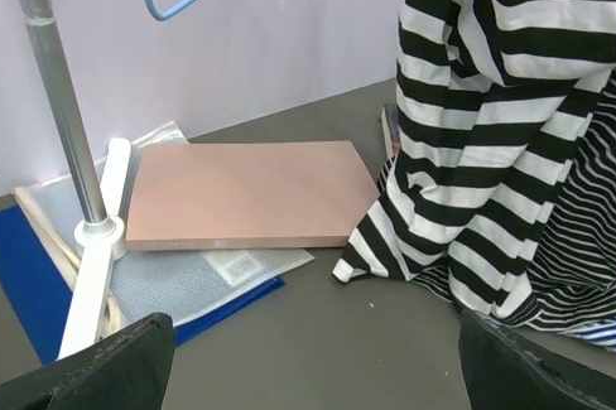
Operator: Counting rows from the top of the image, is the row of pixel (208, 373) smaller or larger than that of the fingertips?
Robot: larger
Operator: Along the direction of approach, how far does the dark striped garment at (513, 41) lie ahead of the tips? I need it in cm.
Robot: roughly 27 centimeters
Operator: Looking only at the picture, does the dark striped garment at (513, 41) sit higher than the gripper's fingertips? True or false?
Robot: true
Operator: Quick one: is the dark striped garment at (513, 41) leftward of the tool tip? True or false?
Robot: false
